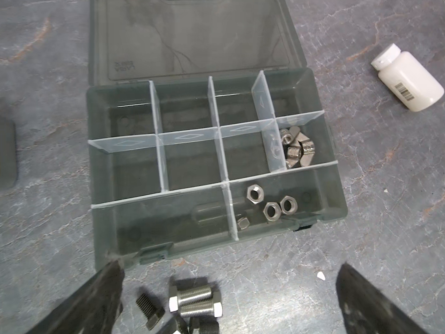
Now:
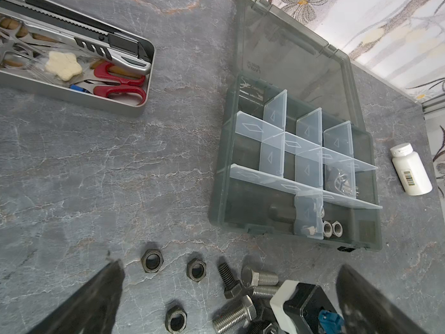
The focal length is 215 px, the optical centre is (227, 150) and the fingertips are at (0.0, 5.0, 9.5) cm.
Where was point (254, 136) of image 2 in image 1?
[145, 146]
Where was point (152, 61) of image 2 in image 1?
out of view
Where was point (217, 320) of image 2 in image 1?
out of view
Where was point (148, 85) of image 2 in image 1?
out of view
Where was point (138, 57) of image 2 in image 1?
out of view
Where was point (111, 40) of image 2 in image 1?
out of view
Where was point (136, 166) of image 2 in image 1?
[25, 233]
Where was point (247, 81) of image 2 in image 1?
[107, 93]
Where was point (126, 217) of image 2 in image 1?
[29, 285]
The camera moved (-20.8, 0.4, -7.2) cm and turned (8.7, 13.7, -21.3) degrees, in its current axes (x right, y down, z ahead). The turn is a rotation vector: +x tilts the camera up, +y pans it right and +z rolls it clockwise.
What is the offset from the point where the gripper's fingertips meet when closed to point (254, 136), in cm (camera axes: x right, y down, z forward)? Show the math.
Same point in image 1: (145, 146)
Lens distortion: small
Without the rotation = (145, 146) rotated by (-8.7, -13.7, 21.3) degrees = (82, 136)
Disparity in x = 82 − 254 = -172 px
Pixels from centre = 82 − 227 = -145 px
Depth = (focal length × move right − pixels from centre × move ahead) ÷ disparity = (215 × (-20.8) − (-145) × (-7.2)) ÷ (-172) = (-4472 − 1044) ÷ (-172) = -5516 ÷ (-172) = 32.1 cm
Right of the camera = (x − centre x) × depth ÷ focal length = (254 − 227) × 32.1 ÷ 215 = 4.0 cm
Down from the camera = (y − centre y) × depth ÷ focal length = (136 − 150) × 32.1 ÷ 215 = -2.1 cm
Offset = (right, down, depth) − fingertips = (4.0, -2.1, 32.1) − (0.0, 5.0, 9.5) = (4.0, -7.1, 22.6) cm
Is that point where the fingertips would close? no
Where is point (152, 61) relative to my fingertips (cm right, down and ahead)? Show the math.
Same point in image 1: out of view, so can't triangulate
Depth by eye ≈ 25.8 cm
Right of the camera ≈ -9.0 cm
Down from the camera ≈ -10.0 cm
Offset = (right, down, depth) − fingertips = (-9.0, -10.0, 25.8) − (0.0, 5.0, 9.5) = (-9.0, -15.0, 16.3) cm
Is that point where the fingertips would close? no
